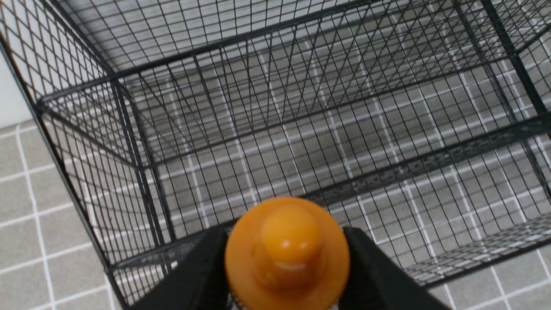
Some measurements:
Q: What depth would a depth sensor at the camera report for pixel (341, 135)?
A: About 38 centimetres.
Q: What depth would a depth sensor at the camera report for pixel (372, 279)?
A: About 9 centimetres.
Q: What depth would a depth sensor at the camera report for pixel (150, 95)?
A: About 38 centimetres.
Q: What depth would a depth sensor at the camera report for pixel (308, 138)?
A: About 38 centimetres.
Q: What depth would a depth sensor at the camera report for pixel (379, 35)?
A: About 41 centimetres.
Q: What depth would a depth sensor at the camera report for pixel (456, 100)?
A: About 40 centimetres.
Q: depth of pixel (389, 83)
A: The camera is 40 centimetres from pixel (389, 83).
